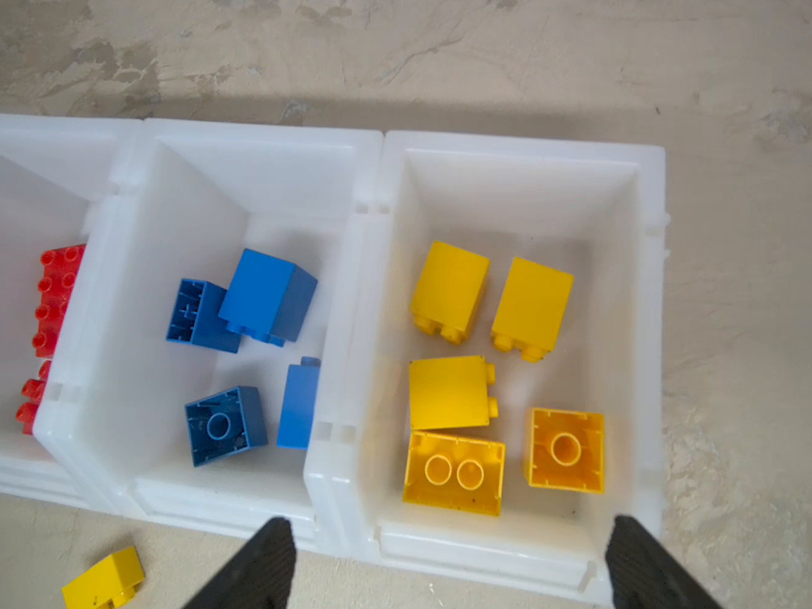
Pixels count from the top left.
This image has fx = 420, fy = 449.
### Which side of the frame should the blue lego seen at x=271, y=289 be slid toward to align with the gripper?
Right

### Imagine someone sliding the small yellow lego seen at x=537, y=289 over to the blue lego seen at x=271, y=289. Right or left, in the image?
Left

